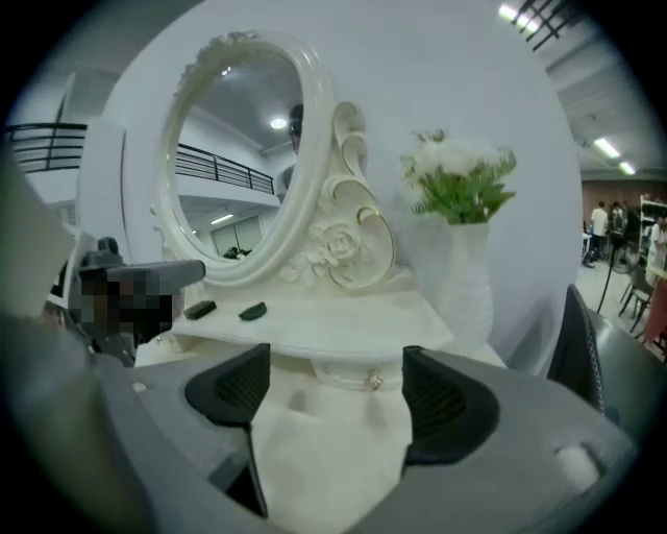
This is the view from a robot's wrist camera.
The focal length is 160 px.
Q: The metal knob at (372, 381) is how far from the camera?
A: 17 centimeters
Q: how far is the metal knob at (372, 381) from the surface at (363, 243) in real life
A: 20 centimeters
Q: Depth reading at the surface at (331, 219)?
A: 25 centimeters
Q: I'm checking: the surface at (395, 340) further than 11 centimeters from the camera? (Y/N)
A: Y
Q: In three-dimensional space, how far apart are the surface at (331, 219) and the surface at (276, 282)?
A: 16 centimeters
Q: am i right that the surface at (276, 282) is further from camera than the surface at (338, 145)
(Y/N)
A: Y
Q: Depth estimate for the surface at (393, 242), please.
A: 24 centimeters
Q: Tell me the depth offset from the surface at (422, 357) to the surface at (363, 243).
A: 19 centimeters
